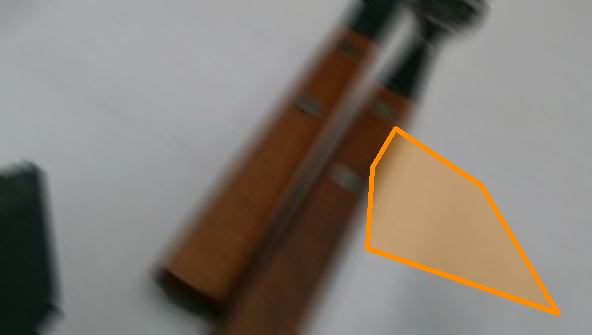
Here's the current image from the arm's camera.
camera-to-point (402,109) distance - 7 inches
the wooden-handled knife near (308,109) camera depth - 6 inches
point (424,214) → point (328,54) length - 2 inches
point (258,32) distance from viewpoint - 8 inches
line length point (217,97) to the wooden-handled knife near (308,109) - 1 inch
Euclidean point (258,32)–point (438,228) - 3 inches
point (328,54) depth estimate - 7 inches
